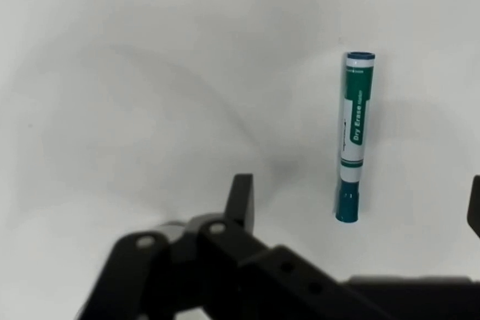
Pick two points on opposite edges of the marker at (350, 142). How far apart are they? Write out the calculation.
Actual size ≈ 13.0 cm
Edge pixels: (342, 222), (360, 52)
Size in pixels = √((360 - 342)² + (222 - 52)²) = 171 px
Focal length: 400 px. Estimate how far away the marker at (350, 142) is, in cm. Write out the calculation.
Depth = focal length · actual size / size in pixels = 400 · 13.0 / 171 = 30.4 cm
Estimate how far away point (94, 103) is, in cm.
28.3
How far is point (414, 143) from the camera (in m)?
0.307
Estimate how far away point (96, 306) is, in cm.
8.6
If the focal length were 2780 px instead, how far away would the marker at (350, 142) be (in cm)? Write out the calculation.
Depth = focal length · actual size / size in pixels = 2780 · 13.0 / 171 = 211.3 cm
